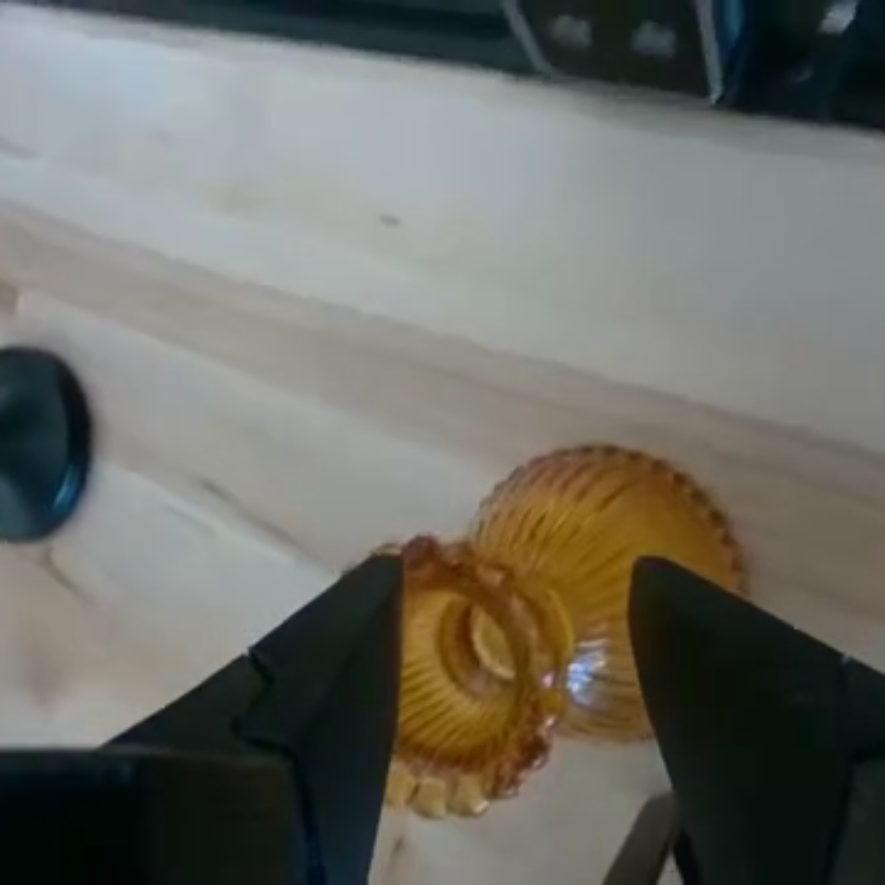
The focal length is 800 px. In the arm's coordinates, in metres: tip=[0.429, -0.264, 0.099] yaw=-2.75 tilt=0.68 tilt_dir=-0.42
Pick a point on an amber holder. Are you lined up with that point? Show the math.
Amber holder: at (601, 532)
Spot straight below the gripper: (526, 588)
Error right in the image ≈ -0.001 m
Error up in the image ≈ 0.008 m
Image right, in the arm's axes = (cos(yaw), sin(yaw)) = (cos(-2.75), sin(-2.75)) = (-0.924, -0.382)
Image up, in the arm's axes = (-sin(yaw), cos(yaw)) = (0.382, -0.924)
Move = error right × image right + error up × image up = -0.001 × (-0.924, -0.382) + 0.008 × (0.382, -0.924) = (0.004, -0.007) m
New position = tip + move = (0.429, -0.264) + (0.004, -0.007) = (0.433, -0.271) m
Distance to move = √(0.004² + (-0.007)²) = 0.008 m
Lined up (within 0.02 m)? 0.008 < 0.02, so yes
